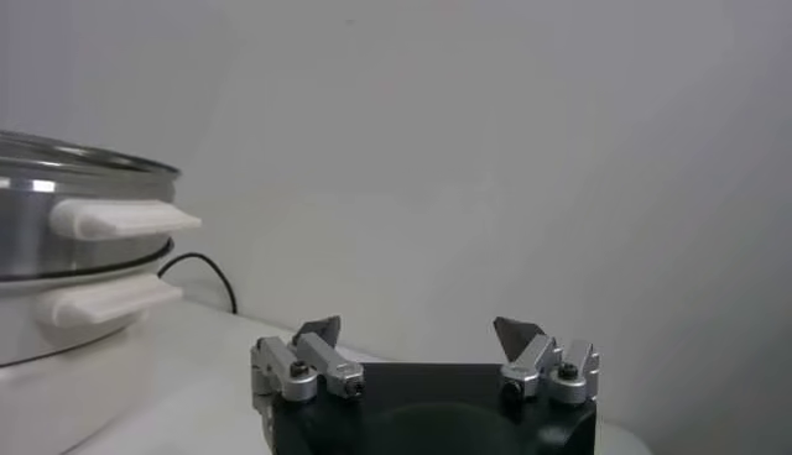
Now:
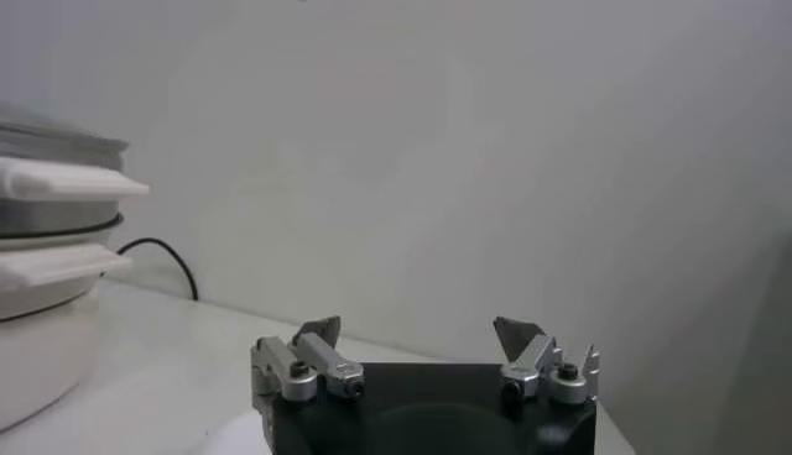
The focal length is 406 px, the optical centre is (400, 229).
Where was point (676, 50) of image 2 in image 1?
[741, 73]
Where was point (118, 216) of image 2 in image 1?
[168, 243]
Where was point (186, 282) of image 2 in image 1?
[226, 295]
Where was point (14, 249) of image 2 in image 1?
[78, 285]
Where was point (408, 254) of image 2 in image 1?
[447, 277]
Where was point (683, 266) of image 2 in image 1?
[742, 303]
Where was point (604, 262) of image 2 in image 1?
[653, 295]
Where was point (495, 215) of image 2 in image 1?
[538, 242]
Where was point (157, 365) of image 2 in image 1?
[200, 385]
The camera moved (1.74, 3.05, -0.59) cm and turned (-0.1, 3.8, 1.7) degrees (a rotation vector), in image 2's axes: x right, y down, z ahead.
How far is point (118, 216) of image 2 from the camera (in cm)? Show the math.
Match in image 1: (168, 243)
Lens distortion: small
Corrected for the turn = (168, 243) rotated by (0.1, -3.8, -1.7) degrees = (131, 250)
Parallax in y = 250 - 216 = 34 px
Pixels from centre = 250 - 229 = 21 px
Depth = (focal length * move down - pixels from centre * move ahead) / parallax = (406 * 3.05 - 21 * (-0.59)) / 34 = (1238.3 - (-12.39)) / 34 = 1250.69 / 34 = 36.8 cm
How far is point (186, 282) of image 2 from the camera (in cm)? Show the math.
Match in image 1: (226, 295)
Lens distortion: small
Corrected for the turn = (226, 295) rotated by (0.1, -3.8, -1.7) degrees = (195, 302)
Parallax in y = 302 - 282 = 20 px
Pixels from centre = 302 - 229 = 73 px
Depth = (focal length * move down - pixels from centre * move ahead) / parallax = (406 * 3.05 - 73 * (-0.59)) / 20 = (1238.3 - (-43.07)) / 20 = 1281.37 / 20 = 64.1 cm
